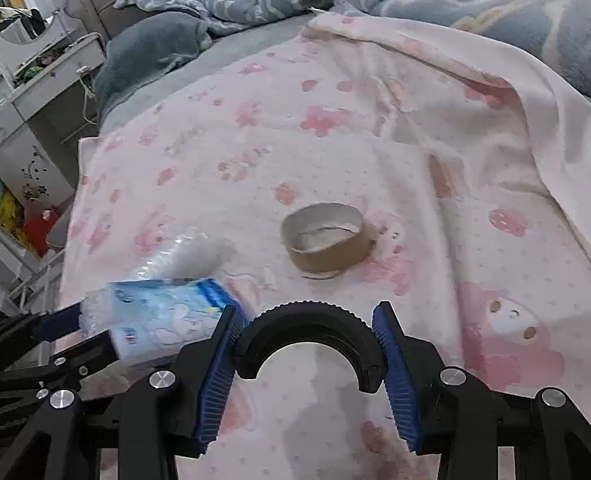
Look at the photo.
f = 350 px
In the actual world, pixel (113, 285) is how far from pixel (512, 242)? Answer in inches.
9.0 inches.

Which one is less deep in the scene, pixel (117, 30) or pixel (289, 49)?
Pixel (289, 49).

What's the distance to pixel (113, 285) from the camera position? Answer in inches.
7.4 inches.

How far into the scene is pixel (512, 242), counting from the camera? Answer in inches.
6.6 inches.

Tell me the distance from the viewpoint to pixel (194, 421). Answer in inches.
2.7 inches.

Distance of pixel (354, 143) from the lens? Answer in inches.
11.0 inches.

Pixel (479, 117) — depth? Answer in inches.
8.3 inches.

